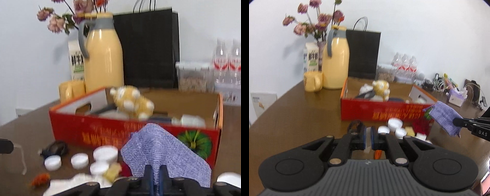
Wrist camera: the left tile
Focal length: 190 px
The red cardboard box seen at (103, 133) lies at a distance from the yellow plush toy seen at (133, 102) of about 10cm.
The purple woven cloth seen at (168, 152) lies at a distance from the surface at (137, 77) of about 59cm.
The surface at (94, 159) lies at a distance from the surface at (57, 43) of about 88cm.
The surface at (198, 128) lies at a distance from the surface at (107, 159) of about 15cm.
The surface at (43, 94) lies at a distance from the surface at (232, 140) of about 112cm.
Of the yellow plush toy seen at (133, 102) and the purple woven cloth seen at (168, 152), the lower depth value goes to the purple woven cloth.
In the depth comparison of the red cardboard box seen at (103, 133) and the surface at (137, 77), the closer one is the red cardboard box seen at (103, 133).
